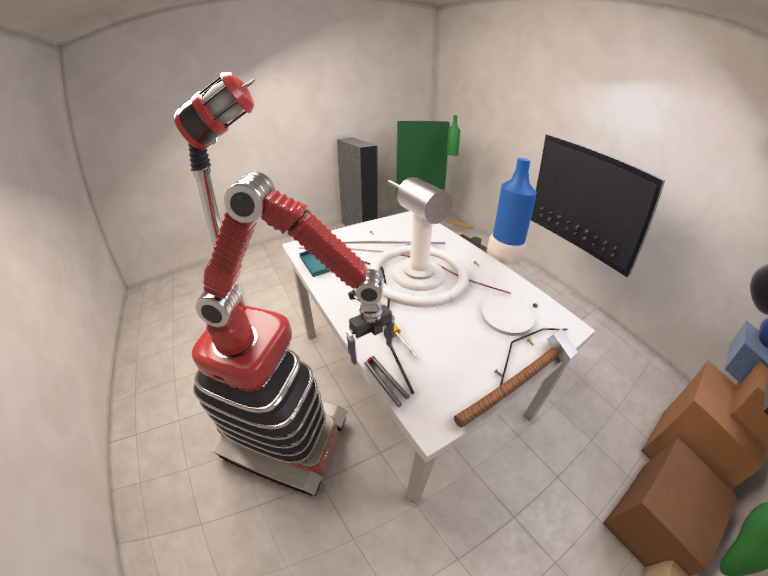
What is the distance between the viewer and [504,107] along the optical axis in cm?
260.5

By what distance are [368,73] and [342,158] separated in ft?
3.249

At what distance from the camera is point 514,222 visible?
1519 mm

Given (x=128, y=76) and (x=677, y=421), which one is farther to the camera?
(x=128, y=76)

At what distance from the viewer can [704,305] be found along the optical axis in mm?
1501

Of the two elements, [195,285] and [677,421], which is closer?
[677,421]

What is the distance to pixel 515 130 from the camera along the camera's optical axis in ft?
8.572

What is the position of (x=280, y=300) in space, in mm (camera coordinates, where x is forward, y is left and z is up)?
(2549, 855, -103)

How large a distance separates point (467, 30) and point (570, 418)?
3619 millimetres

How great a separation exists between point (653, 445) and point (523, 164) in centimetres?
181.3

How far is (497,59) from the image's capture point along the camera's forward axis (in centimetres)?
240.5

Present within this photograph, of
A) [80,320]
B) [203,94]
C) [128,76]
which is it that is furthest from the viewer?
[128,76]

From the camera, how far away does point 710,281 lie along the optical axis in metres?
1.426

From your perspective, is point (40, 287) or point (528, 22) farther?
point (528, 22)

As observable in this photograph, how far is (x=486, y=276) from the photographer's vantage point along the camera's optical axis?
154.2cm

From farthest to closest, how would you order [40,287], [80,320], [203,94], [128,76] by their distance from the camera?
[128,76] → [80,320] → [40,287] → [203,94]

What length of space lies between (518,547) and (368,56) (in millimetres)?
4080

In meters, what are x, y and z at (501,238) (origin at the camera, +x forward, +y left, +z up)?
(1.609, -0.624, 0.263)

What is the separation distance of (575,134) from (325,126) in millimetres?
2381

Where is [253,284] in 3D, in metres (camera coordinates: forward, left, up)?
(2.726, 1.178, 0.032)

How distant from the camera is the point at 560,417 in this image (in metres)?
1.646

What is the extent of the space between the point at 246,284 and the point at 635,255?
3.019m

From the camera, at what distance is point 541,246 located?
283.8cm
